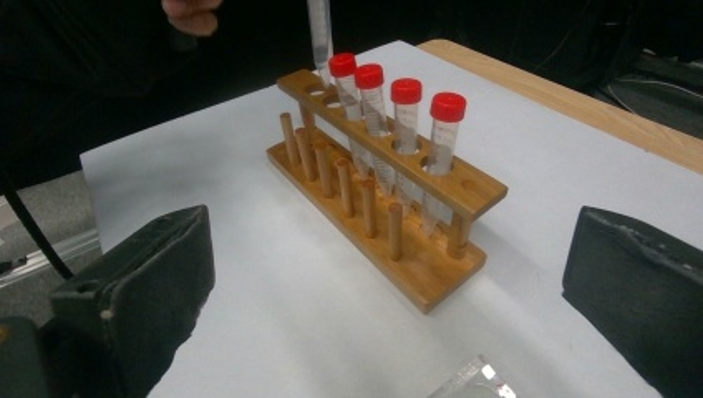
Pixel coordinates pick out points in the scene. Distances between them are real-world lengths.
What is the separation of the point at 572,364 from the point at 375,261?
0.147 meters

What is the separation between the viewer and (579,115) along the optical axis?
1.506 ft

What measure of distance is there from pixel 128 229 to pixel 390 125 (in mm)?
263

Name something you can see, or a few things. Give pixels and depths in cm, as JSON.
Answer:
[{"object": "rack", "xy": [415, 249], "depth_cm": 28.6}]

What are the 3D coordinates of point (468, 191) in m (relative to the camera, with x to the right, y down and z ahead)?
(0.074, -0.004, 0.228)

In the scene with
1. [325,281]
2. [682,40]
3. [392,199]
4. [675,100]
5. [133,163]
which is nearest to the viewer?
[325,281]

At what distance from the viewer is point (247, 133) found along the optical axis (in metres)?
0.445

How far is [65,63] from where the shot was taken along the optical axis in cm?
25.2

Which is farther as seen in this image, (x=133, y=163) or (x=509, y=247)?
(x=133, y=163)

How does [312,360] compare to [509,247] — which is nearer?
[312,360]

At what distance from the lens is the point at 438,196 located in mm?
234

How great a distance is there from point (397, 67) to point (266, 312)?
41.8 cm

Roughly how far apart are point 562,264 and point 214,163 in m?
0.355

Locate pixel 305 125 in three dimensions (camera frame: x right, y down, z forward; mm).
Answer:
(-48, -78, 386)

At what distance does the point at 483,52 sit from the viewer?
1.582 m

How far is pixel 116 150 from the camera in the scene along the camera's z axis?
43.5 centimetres

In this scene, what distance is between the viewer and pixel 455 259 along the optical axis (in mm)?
276

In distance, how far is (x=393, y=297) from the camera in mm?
274
